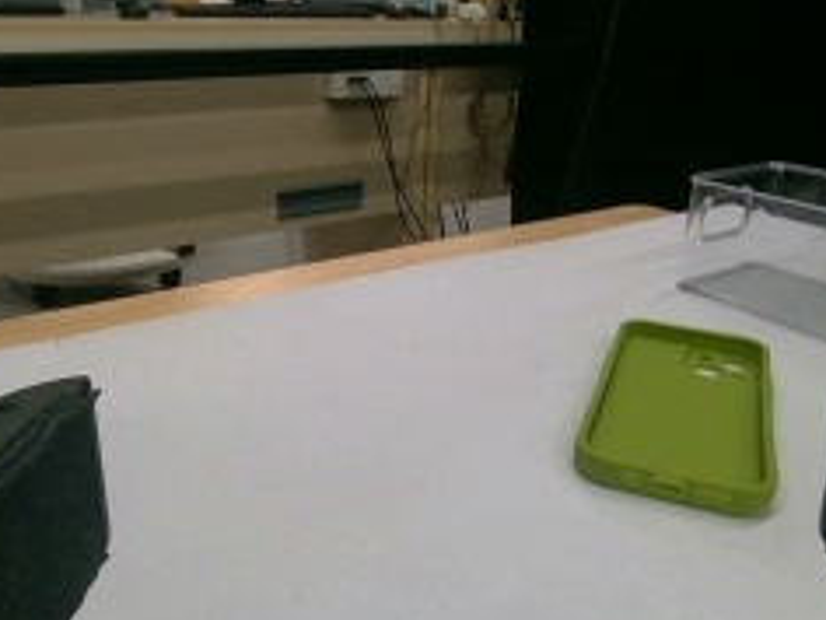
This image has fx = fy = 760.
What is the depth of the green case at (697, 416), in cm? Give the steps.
Real span ~ 7.6 cm
Edges: (595, 393), (772, 434)
Span in the image = sqrt((772 - 595)**2 + (434 - 393)**2) = 182 px
Depth = focal length * real span / span in the image = 760 * 7.6 / 182 = 31.7 cm
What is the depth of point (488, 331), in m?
0.433
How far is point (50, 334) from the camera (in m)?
0.466
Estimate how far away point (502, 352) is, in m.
0.411
